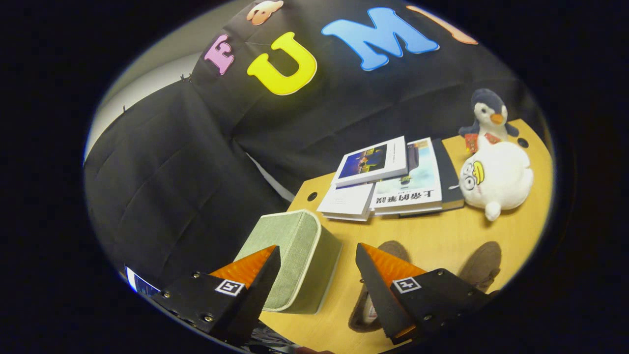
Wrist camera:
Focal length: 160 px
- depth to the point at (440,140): 41.4 cm.
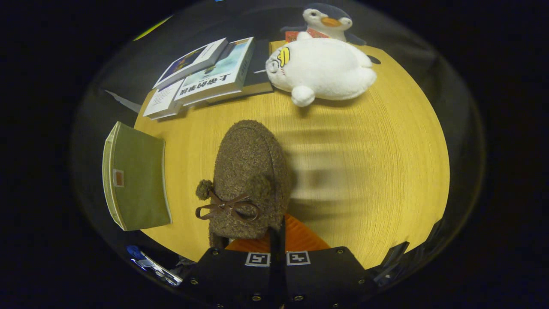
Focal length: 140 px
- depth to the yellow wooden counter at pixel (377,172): 20.5 cm.
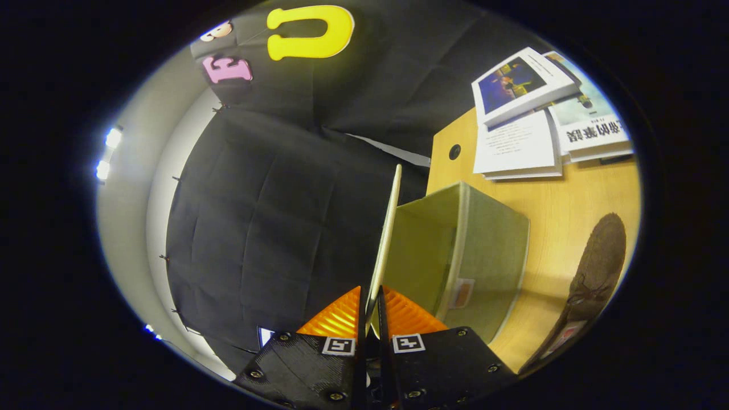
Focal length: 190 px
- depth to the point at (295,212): 89.3 cm.
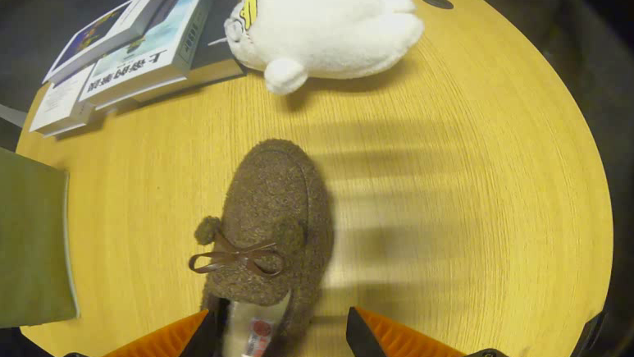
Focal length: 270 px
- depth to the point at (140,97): 28.6 cm.
